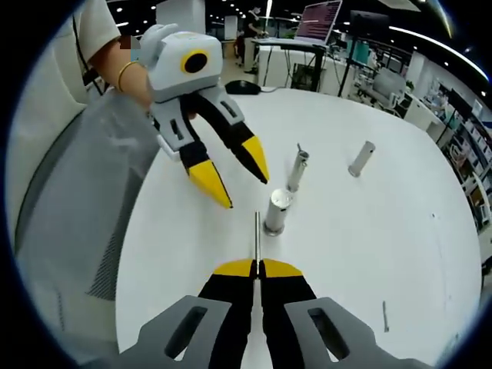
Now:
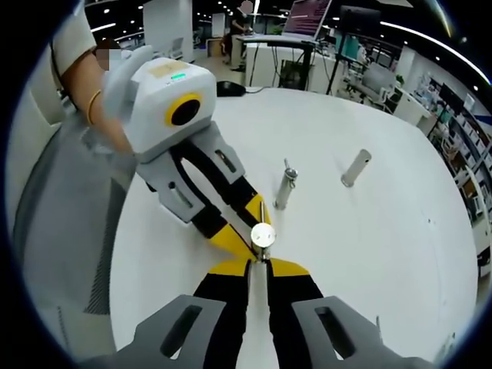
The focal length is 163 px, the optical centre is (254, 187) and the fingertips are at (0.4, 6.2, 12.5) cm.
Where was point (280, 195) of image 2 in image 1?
[292, 178]
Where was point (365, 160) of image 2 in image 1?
[370, 150]
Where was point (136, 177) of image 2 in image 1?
[154, 163]
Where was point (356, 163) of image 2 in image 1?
[362, 154]
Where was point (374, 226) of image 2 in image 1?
[380, 213]
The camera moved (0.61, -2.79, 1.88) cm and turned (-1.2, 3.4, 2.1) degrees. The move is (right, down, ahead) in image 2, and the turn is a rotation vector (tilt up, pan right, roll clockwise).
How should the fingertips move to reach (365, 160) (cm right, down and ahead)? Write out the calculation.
In image 1: (370, 150)
Lens distortion: too large to triangulate
Estimated depth ≈ 18.4 cm
Right of the camera ≈ 15.3 cm
Down from the camera ≈ -3.8 cm
Offset = (right, down, depth) − fingertips = (15.3, -3.8, 18.4) − (0.4, 6.2, 12.5) = (14.9, -10.0, 5.9) cm
Between the fingers? no
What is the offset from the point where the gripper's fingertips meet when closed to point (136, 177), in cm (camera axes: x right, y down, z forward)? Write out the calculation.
In image 1: (154, 163)
Lens distortion: too large to triangulate
Estimated depth ≈ 21.8 cm
Right of the camera ≈ -19.4 cm
Down from the camera ≈ -1.6 cm
Offset = (right, down, depth) − fingertips = (-19.4, -1.6, 21.8) − (0.4, 6.2, 12.5) = (-19.8, -7.8, 9.3) cm
Between the fingers? no
